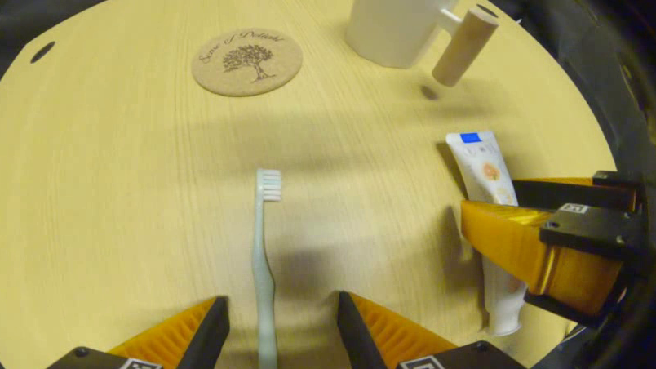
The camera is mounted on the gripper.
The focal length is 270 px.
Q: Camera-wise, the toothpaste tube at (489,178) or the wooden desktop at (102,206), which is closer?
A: The wooden desktop, it seems.
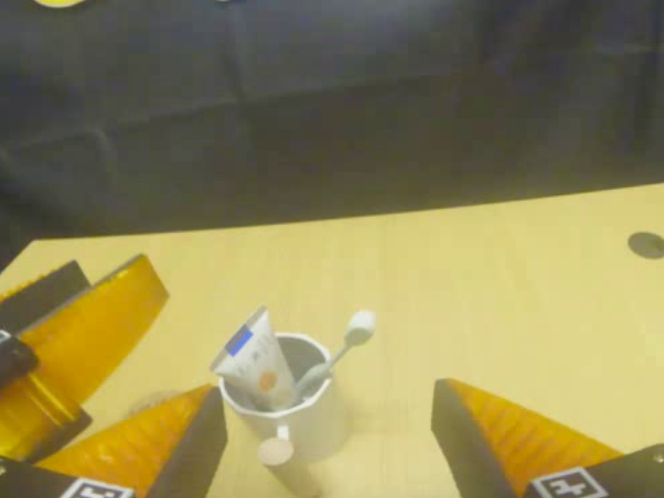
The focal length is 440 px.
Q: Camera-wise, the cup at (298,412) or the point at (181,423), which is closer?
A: The point at (181,423), it seems.
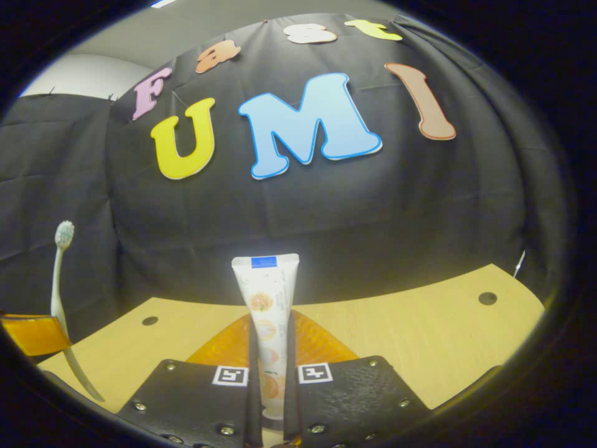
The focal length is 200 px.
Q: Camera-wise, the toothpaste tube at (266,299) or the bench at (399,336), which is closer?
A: The toothpaste tube, it seems.
